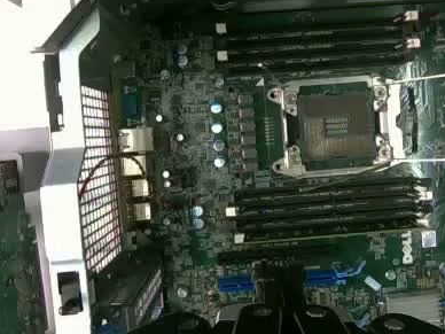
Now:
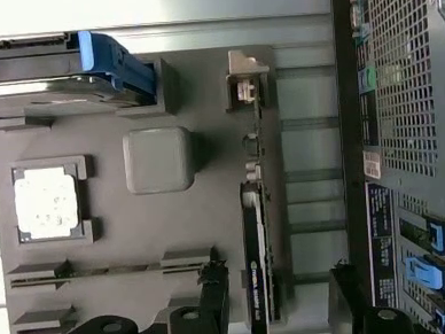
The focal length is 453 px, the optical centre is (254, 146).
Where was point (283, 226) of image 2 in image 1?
hidden
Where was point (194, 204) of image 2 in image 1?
out of view
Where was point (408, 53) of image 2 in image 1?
hidden
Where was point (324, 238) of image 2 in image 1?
hidden
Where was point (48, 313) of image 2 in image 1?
out of view
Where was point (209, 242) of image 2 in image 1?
out of view
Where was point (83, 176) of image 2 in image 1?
out of view
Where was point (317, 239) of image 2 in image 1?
hidden
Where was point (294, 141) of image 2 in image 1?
hidden
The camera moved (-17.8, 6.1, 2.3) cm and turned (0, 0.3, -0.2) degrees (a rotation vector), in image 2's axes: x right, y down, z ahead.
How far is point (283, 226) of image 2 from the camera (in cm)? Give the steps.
In image 1: hidden, so can't triangulate
Estimated depth ≈ 34.7 cm
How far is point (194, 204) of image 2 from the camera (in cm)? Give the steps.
In image 1: out of view, so can't triangulate
Estimated depth ≈ 34.1 cm
